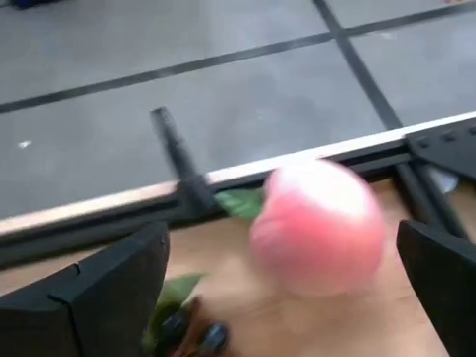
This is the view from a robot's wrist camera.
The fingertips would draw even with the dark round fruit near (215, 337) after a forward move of 0.03 m.
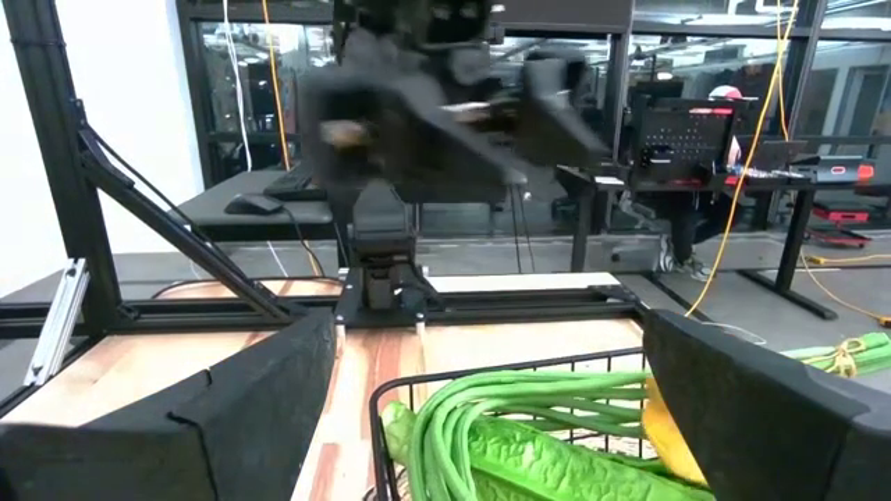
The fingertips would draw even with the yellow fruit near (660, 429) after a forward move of 0.10 m.
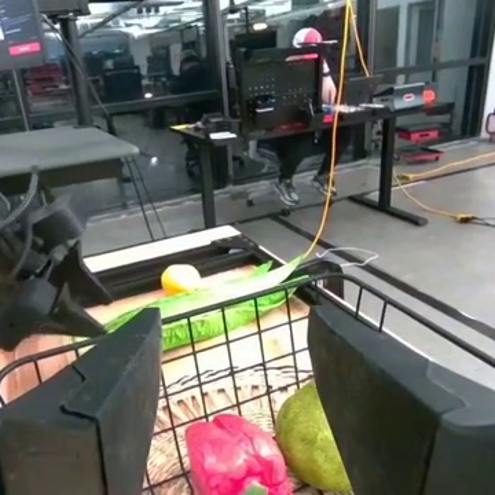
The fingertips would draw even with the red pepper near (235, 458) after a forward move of 0.13 m.
